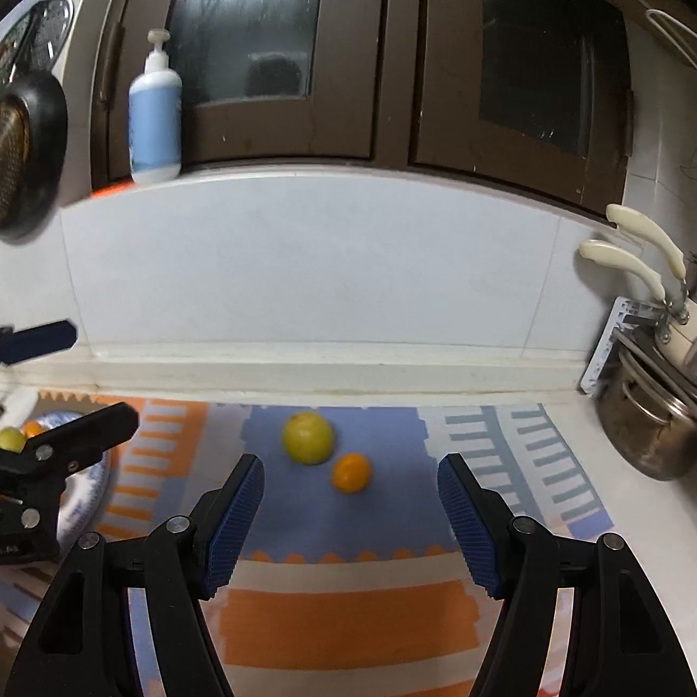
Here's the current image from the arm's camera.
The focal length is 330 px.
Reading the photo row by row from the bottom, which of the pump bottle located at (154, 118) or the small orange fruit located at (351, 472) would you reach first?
The small orange fruit.
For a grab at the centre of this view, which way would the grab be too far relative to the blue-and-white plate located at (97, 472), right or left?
Right.
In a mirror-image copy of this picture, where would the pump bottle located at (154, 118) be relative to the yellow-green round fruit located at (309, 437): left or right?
Right.
